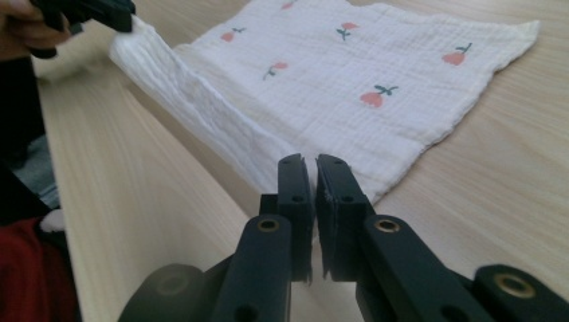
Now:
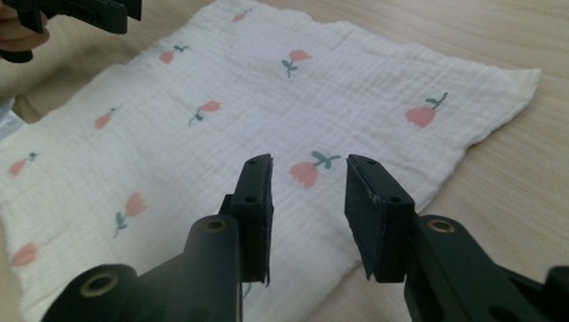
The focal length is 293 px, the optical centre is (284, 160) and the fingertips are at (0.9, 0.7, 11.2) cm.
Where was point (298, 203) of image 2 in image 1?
[372, 117]
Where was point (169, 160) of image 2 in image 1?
[256, 102]
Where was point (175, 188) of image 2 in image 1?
[266, 119]
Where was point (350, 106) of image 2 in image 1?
[398, 56]
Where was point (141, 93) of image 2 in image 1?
[212, 62]
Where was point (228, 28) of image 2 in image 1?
[279, 14]
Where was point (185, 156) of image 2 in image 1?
[269, 98]
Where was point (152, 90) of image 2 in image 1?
[221, 60]
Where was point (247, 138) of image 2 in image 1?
[319, 82]
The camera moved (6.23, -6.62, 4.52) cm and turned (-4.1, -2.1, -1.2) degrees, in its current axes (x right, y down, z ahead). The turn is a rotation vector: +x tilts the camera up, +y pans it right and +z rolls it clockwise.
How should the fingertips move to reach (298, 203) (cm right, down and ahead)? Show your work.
In image 1: (372, 117)
Lens distortion: small
Without the rotation = (372, 117) rotated by (4.1, 2.1, 1.2) degrees = (386, 97)
Shift in y = 97 - 203 = -106 px
Pixels from centre = 97 - 160 = -63 px
Depth = (focal length * move down - pixels from centre * move ahead) / shift = (293 * (-6.62) - (-63) * 4.52) / (-106) = (-1939.66 - (-284.76)) / (-106) = -1654.9 / (-106) = 15.6 cm
Right of the camera = (x - centre x) * depth / focal length = (298 - 284) * 15.6 / 293 = 0.7 cm
Down from the camera = (y - centre y) * depth / focal length = (203 - 160) * 15.6 / 293 = 2.3 cm
From the fingertips = (right, down, depth) - fingertips = (0.7, 2.3, 15.6) - (0.9, 0.7, 11.2) = (-0.2, 1.6, 4.4) cm
Between the fingers? no
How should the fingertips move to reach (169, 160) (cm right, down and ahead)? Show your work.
In image 1: (256, 102)
Lens distortion: small
Without the rotation = (256, 102) rotated by (4.1, 2.1, 1.2) degrees = (268, 80)
Shift in x = 268 - 169 = 99 px
Pixels from centre = 268 - 284 = -16 px
Depth = (focal length * move right - pixels from centre * move ahead) / shift = (293 * 6.23 - (-16) * 4.52) / 99 = (1825.39 - (-72.32)) / 99 = 1897.71 / 99 = 19.2 cm
Right of the camera = (x - centre x) * depth / focal length = (169 - 284) * 19.2 / 293 = -7.5 cm
Down from the camera = (y - centre y) * depth / focal length = (160 - 160) * 19.2 / 293 = 0.0 cm
From the fingertips = (right, down, depth) - fingertips = (-7.5, 0.0, 19.2) - (0.9, 0.7, 11.2) = (-8.4, -0.7, 8.0) cm
Between the fingers? no
